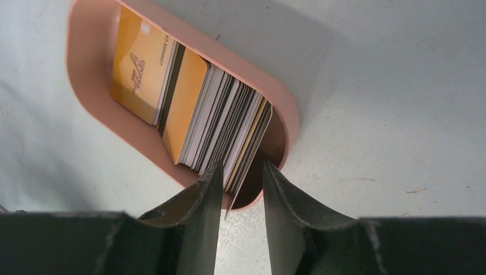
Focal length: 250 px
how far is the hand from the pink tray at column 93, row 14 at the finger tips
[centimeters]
16.3 cm
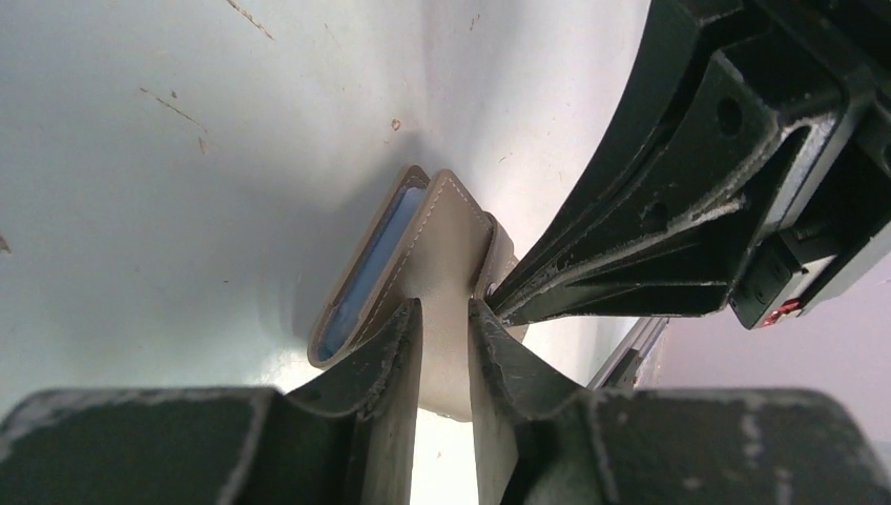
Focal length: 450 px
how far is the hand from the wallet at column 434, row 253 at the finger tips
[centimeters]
1.9 cm
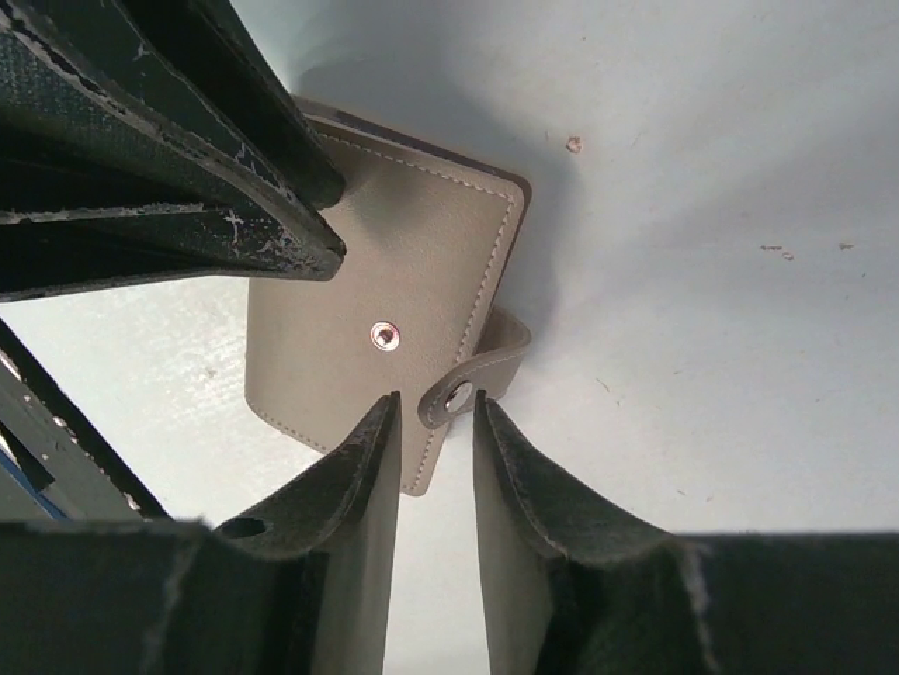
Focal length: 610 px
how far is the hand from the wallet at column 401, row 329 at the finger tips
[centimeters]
3.1 cm
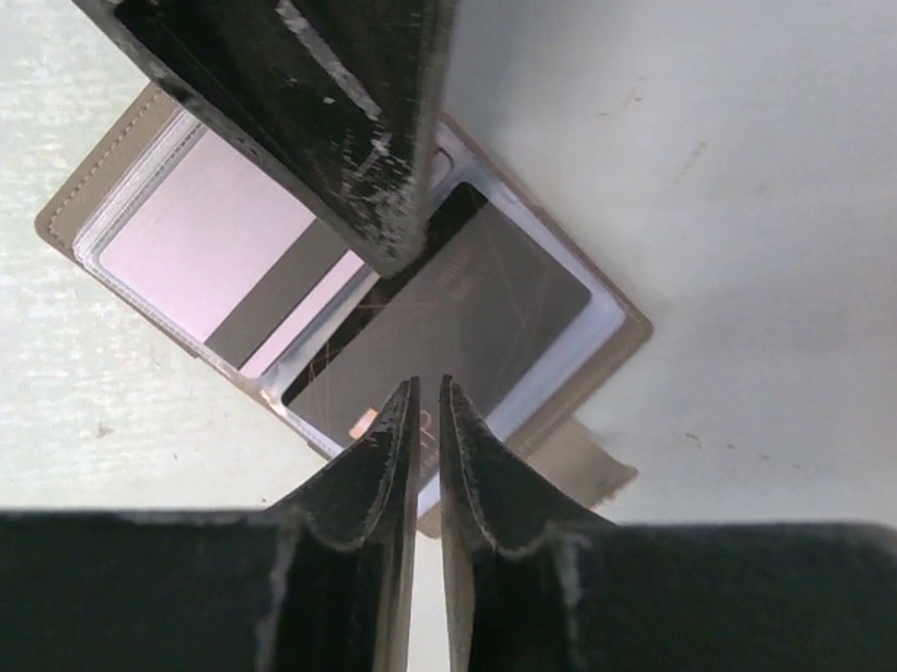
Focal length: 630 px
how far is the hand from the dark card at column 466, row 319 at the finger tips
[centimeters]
4.3 cm
